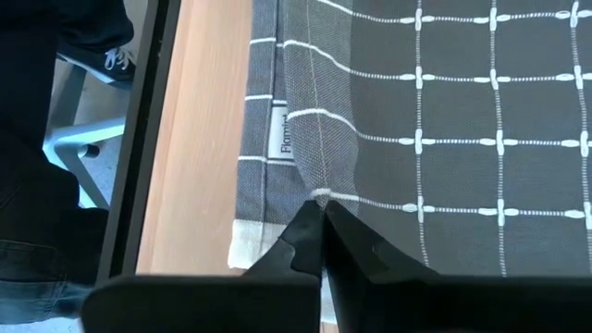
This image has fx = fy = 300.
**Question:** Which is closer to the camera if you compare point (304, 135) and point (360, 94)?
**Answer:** Point (304, 135).

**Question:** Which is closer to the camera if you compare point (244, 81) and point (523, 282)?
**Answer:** Point (523, 282).

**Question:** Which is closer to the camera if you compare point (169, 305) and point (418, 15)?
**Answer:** Point (169, 305).

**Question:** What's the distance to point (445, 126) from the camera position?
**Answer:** 0.134 m.

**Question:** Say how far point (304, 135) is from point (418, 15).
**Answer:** 0.088 m.

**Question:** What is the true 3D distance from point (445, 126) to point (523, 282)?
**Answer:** 0.111 m.

